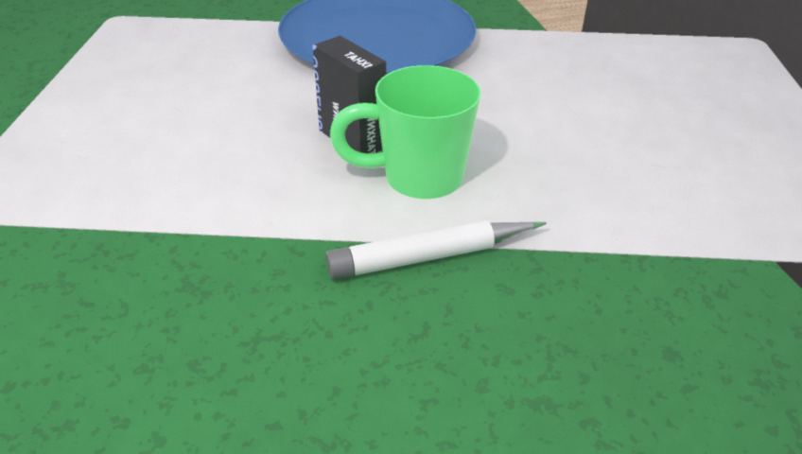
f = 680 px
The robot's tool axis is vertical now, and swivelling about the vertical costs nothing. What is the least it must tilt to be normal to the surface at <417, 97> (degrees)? 84
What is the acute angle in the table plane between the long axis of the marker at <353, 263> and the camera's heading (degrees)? 73
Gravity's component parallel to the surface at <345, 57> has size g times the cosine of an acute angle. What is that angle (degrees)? 89
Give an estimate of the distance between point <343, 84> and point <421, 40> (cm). 20.2
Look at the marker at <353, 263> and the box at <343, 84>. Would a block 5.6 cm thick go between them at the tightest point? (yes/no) yes
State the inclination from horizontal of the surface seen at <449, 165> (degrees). 84
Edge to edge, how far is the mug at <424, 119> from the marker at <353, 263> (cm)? 4.5
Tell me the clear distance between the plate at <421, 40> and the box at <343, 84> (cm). 5.5
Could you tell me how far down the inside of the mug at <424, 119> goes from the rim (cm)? 6.7
